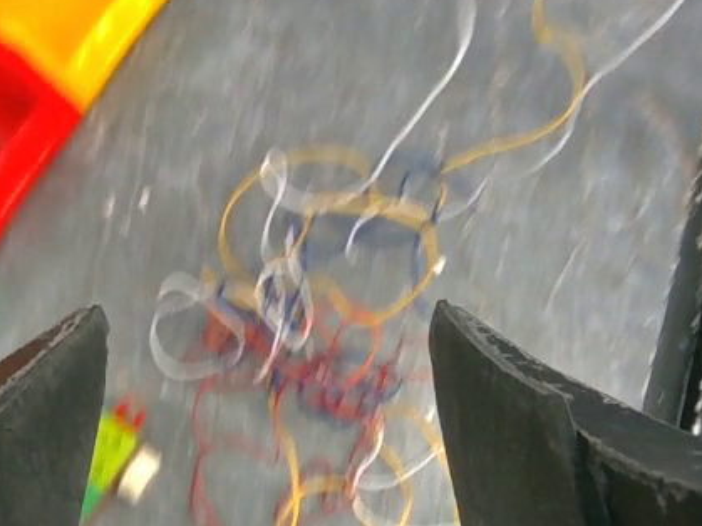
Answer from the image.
Distance of point x=575, y=245 from the lens?
Answer:
514 mm
What distance separates point x=575, y=245 from point x=469, y=473?
Answer:
413 mm
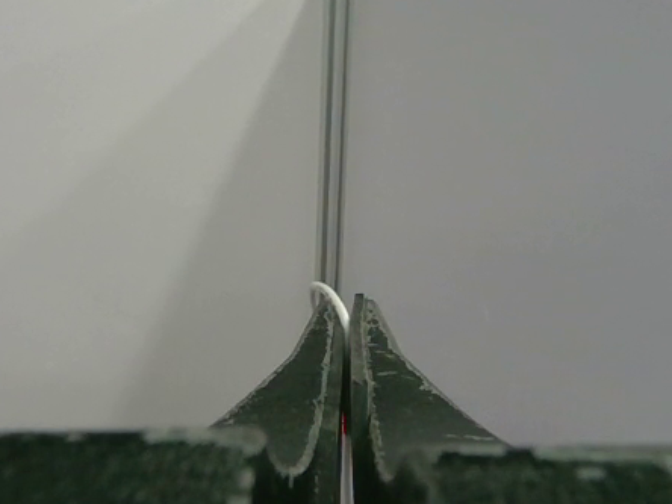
Distance of point x=524, y=424 from the lens?
Answer:
862 mm
What distance separates point x=339, y=159 from point x=90, y=97?
Answer:
397 mm
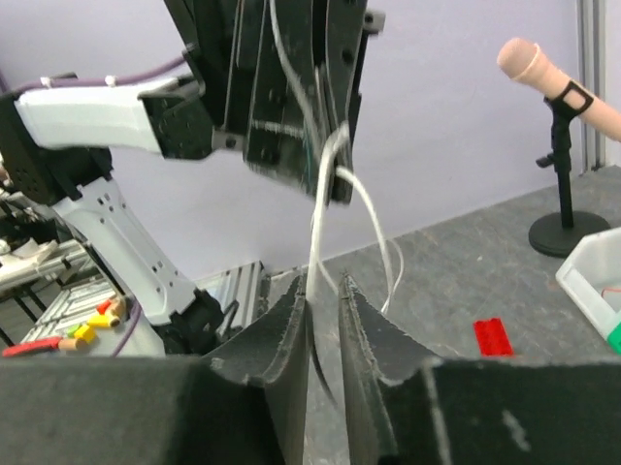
Distance of point x=44, y=238 from the lens?
Answer:
1413 mm
What distance separates point x=57, y=241 from point x=267, y=122?
Answer:
1484 mm
